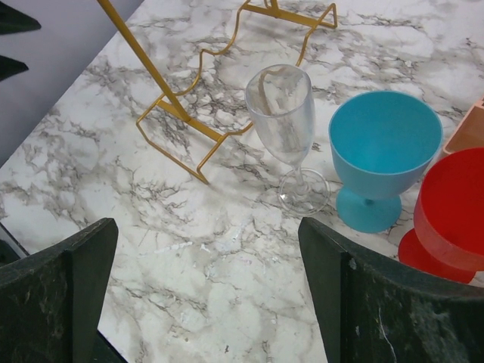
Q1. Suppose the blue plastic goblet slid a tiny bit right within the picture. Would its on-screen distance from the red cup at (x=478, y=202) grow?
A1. no

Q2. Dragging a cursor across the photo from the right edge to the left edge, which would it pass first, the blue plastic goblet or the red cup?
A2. the red cup

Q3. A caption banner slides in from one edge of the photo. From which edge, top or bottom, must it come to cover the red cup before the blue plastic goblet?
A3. bottom

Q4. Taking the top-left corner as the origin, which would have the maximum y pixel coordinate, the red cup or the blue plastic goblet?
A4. the red cup

